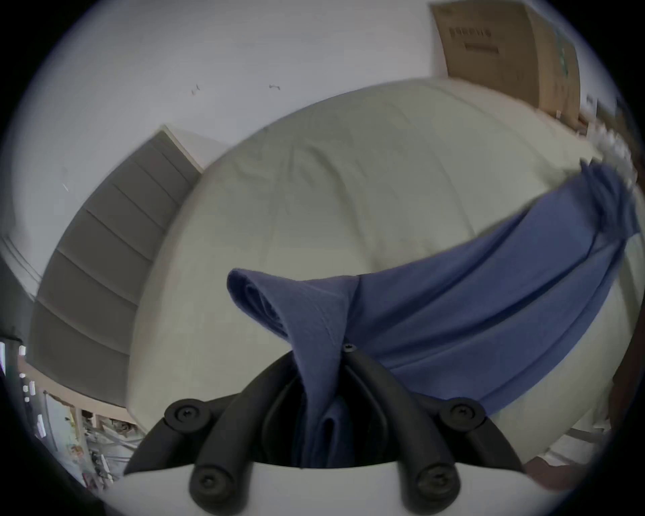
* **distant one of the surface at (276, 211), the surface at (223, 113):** The surface at (223, 113)
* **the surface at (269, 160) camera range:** 0.530 meters
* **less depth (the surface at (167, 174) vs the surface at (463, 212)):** The surface at (463, 212)
